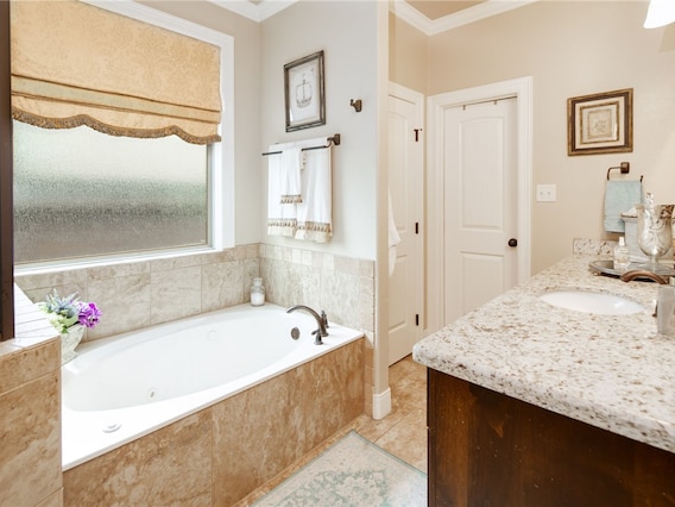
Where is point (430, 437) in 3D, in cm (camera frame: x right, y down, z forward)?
(20, 39, 84)

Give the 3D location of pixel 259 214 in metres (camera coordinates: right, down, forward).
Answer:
(-0.59, -0.29, 2.97)

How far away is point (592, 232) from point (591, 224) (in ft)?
0.18

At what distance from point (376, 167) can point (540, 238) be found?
1376 millimetres

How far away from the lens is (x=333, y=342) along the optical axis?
2.20 metres

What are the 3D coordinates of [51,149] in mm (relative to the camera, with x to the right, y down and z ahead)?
(-1528, -556, 2079)

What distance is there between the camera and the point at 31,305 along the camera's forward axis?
4.11 ft

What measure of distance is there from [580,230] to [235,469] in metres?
2.48

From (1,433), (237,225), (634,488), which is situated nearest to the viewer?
(634,488)

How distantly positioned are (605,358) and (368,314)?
1.58 metres

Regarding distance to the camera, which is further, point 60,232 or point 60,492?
point 60,232

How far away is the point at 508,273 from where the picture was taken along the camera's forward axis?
9.88 feet

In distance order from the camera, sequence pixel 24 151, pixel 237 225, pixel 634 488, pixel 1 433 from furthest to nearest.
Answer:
pixel 237 225 > pixel 24 151 > pixel 1 433 > pixel 634 488

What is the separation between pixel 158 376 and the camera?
86.9 inches

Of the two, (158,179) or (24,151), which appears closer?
(24,151)

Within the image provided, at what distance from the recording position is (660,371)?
2.36ft

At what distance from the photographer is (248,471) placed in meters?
1.71

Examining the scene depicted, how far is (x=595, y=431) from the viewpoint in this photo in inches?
25.2

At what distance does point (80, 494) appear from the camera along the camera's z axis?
3.97ft

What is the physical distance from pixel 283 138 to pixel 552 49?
75.0 inches

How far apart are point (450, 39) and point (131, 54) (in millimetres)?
2317

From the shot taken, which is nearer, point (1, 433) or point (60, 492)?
point (1, 433)

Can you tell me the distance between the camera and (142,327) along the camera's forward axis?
92.9 inches
